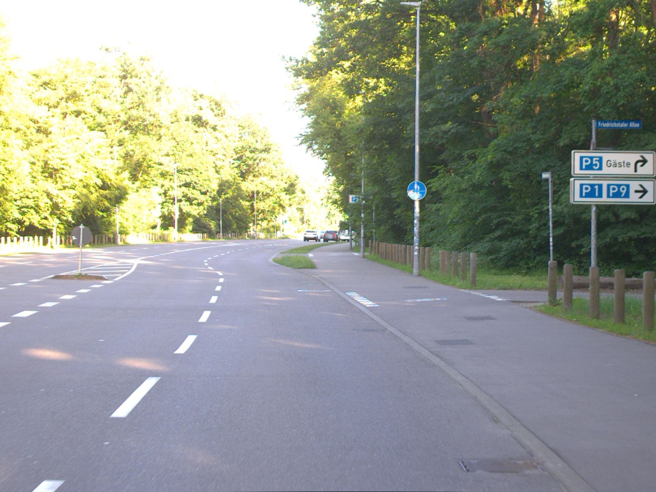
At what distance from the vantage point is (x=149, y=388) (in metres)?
13.8

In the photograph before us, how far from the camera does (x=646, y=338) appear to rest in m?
19.4

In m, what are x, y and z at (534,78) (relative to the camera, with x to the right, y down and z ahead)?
(6.83, -5.52, 46.51)

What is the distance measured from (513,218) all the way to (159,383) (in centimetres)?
3106

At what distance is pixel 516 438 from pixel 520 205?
34.5 meters

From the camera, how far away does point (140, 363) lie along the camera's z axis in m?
16.3

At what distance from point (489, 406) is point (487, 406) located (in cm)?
4

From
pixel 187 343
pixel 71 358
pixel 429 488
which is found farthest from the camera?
pixel 187 343

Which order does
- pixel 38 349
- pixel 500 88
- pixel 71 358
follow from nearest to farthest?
pixel 71 358
pixel 38 349
pixel 500 88

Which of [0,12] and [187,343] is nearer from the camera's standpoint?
[187,343]

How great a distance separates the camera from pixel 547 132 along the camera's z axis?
140 ft

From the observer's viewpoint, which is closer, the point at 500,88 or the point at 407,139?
the point at 500,88

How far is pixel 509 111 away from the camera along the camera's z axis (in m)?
46.9

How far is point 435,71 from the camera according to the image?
192ft

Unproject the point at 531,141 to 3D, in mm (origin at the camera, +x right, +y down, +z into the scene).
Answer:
(6110, -3127, 42093)

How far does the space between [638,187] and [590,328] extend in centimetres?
392

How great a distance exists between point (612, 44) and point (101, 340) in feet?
87.3

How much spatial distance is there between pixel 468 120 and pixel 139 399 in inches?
1493

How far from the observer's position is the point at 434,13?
54184 millimetres

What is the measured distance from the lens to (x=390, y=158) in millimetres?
60911

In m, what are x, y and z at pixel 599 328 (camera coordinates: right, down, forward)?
(4.19, 1.26, 21.62)

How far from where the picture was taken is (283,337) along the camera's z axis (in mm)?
20709
